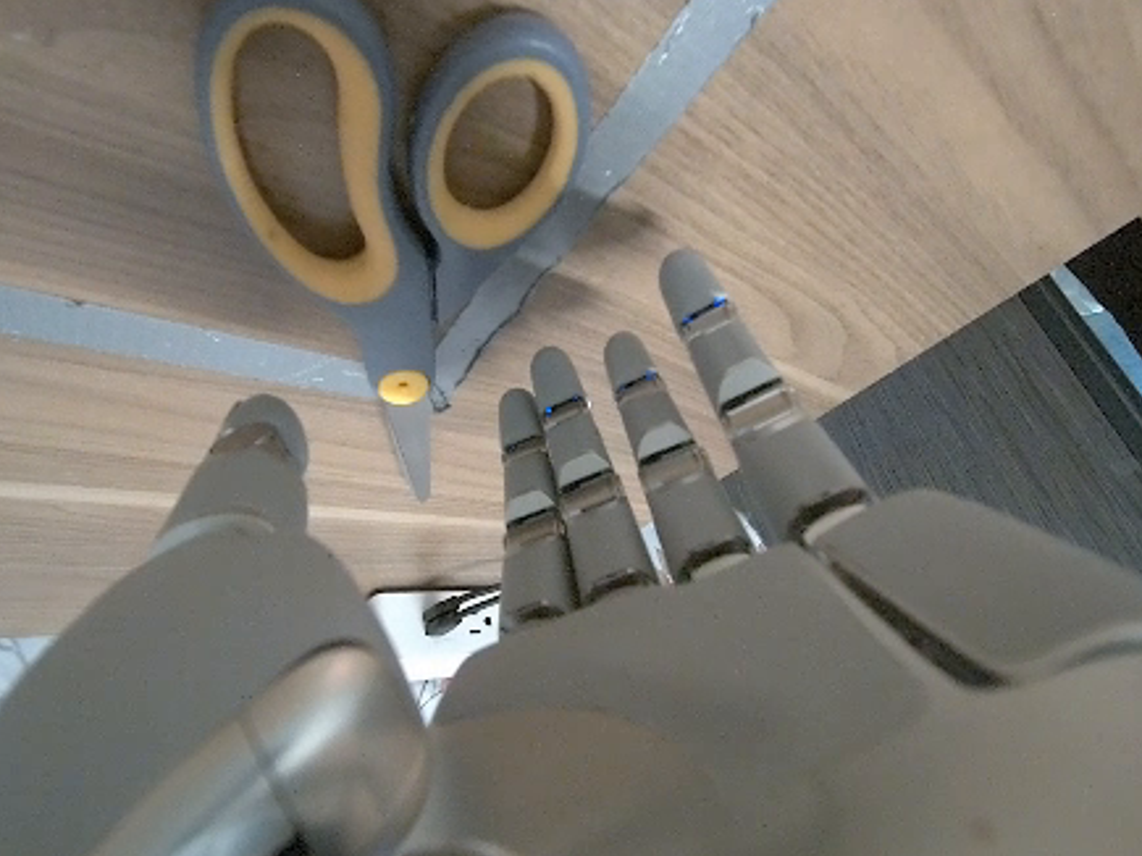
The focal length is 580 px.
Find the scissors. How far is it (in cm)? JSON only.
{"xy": [397, 290], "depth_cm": 15.8}
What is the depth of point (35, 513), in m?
0.235
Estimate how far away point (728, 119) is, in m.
0.154
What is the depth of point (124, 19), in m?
0.108
